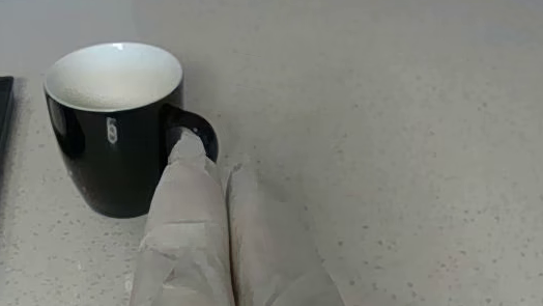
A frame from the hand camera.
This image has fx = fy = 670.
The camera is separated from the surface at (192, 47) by 62 cm.
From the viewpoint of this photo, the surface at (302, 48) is 63 cm away.
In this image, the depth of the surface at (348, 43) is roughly 64 cm.
